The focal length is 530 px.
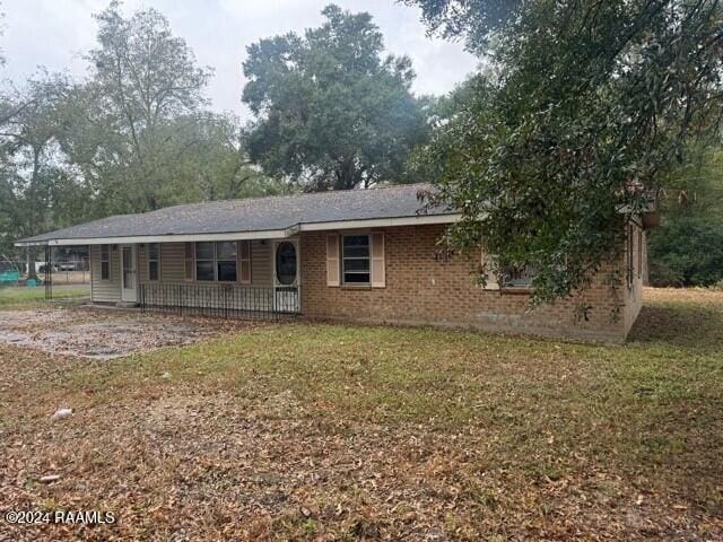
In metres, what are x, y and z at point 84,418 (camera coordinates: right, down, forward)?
(-2.98, 1.58, 5.66)

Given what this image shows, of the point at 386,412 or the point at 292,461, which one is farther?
the point at 386,412

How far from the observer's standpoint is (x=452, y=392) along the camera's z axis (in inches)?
249

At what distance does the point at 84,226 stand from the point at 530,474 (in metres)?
20.0

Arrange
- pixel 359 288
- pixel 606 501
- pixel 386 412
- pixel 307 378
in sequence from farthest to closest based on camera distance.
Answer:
pixel 359 288 > pixel 307 378 > pixel 386 412 > pixel 606 501

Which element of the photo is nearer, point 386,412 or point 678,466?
point 678,466

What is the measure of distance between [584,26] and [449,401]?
394 cm

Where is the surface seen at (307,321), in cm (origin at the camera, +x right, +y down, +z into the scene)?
(-134, 126, 1317)

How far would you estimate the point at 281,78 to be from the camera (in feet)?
102

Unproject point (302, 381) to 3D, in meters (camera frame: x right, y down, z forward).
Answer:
(-0.79, 1.46, 6.98)

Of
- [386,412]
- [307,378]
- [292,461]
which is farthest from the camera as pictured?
[307,378]

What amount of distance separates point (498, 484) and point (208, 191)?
33.0 meters

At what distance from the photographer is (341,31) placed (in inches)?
1288

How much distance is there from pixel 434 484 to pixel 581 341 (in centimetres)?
695

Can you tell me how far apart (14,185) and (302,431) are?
3437 cm

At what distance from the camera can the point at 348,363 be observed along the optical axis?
8008mm

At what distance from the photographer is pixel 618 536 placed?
10.5 ft

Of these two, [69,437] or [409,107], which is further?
[409,107]

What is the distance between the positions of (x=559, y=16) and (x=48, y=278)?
911 inches

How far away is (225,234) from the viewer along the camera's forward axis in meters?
13.2

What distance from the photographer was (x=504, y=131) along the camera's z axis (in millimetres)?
4121

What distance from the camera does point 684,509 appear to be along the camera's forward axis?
11.5ft

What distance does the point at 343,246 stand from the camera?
13125 millimetres
